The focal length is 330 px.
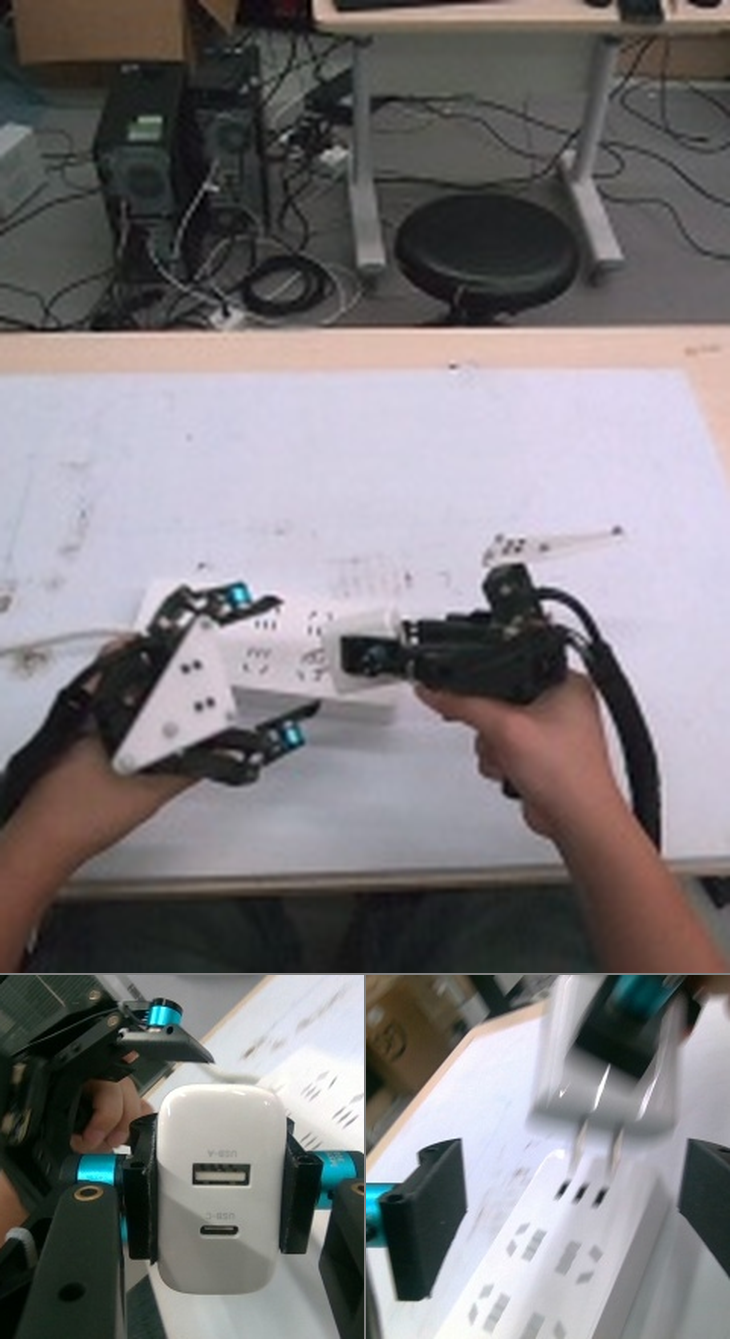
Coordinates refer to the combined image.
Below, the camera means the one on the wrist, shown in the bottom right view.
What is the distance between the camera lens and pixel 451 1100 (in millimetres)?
476

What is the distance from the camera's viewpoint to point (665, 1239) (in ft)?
0.630

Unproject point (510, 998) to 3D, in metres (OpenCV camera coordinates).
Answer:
(-0.291, -1.240, 2.551)

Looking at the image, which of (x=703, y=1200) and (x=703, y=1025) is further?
(x=703, y=1025)

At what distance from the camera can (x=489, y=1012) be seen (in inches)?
101.71

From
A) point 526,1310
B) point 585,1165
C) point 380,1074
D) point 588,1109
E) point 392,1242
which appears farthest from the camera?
point 380,1074

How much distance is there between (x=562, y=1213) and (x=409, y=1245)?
0.132 meters

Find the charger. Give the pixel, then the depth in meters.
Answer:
(609, 1066), 0.143 meters

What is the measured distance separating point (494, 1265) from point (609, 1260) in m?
0.070

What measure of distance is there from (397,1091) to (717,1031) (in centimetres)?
254.8

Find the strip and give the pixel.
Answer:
[548, 1286]

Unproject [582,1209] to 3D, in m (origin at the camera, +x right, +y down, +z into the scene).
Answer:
(0.020, 0.031, 0.194)

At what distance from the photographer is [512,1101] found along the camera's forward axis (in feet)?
1.285

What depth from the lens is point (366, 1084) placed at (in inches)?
91.05

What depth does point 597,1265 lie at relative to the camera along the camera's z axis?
6.56 inches

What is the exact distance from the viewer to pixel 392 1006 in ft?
7.601

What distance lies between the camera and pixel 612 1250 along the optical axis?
0.169 m

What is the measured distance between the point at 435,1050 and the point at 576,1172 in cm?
271.9

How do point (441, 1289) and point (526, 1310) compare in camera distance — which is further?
point (441, 1289)
